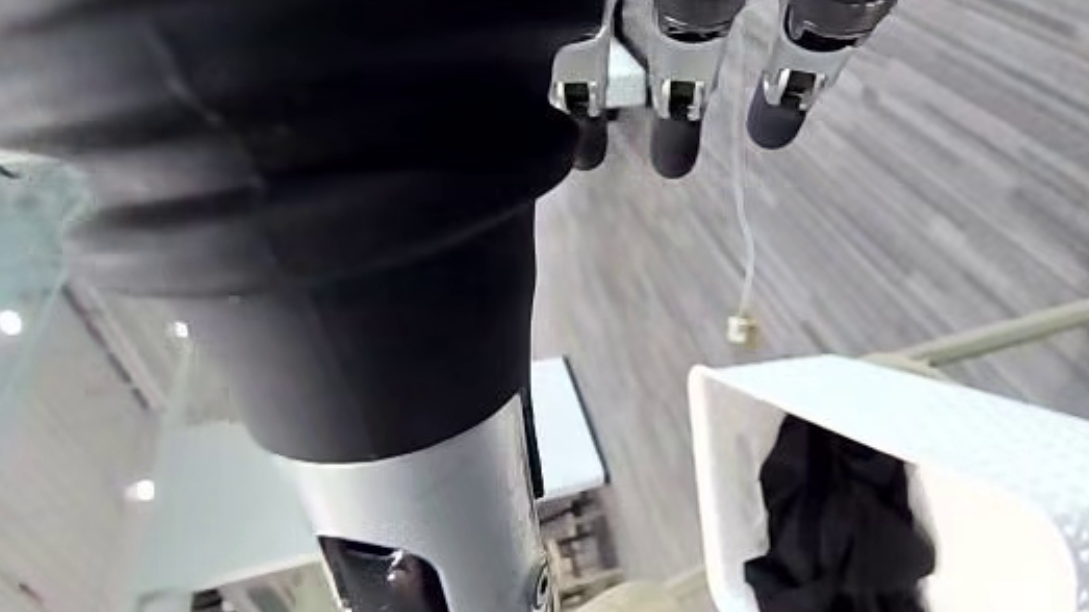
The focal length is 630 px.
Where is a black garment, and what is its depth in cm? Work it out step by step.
Location: (848, 556)
Edge pixels: (770, 520), (932, 546)
Span in pixels = √((932 − 770)² + (546 − 520)²) = 164 px
True span ≈ 13.7 cm
Distance = focal length × true span ÷ span in pixels = 630 × 13.7 ÷ 164 = 52.6 cm
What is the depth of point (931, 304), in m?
1.022
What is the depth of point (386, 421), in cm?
7.1
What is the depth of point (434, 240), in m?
0.063
